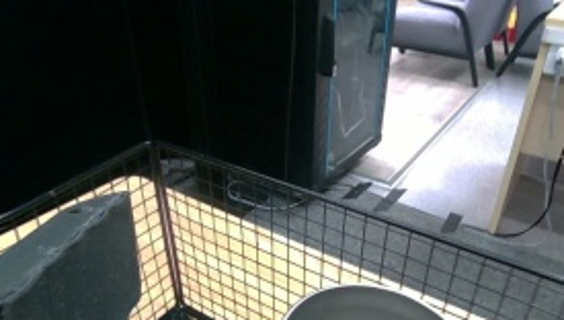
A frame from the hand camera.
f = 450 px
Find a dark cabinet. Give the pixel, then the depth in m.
<333, 46>, 1.35m
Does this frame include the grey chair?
Yes.
